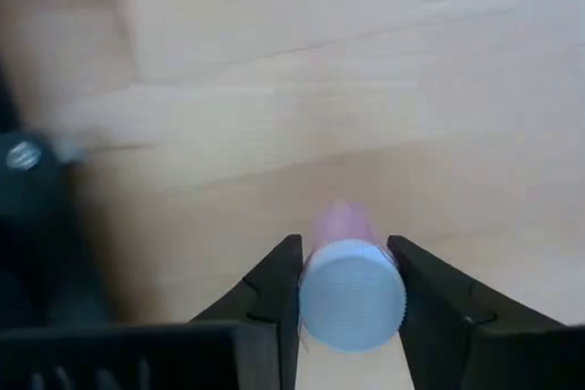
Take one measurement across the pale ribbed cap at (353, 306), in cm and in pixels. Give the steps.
Physical size ≈ 2.6 cm
Endpoints: (353, 239), (353, 352)
Size in the image = 352 − 239 = 113 px
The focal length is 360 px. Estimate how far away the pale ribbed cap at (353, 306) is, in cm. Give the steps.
Distance = focal length × physical size / size in the image = 360 × 2.6 / 113 = 8.3 cm
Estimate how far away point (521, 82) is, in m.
0.15
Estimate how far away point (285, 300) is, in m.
0.07
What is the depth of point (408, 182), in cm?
16.4
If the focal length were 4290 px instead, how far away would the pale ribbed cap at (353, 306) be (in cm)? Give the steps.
Distance = focal length × physical size / size in the image = 4290 × 2.6 / 113 = 98.7 cm
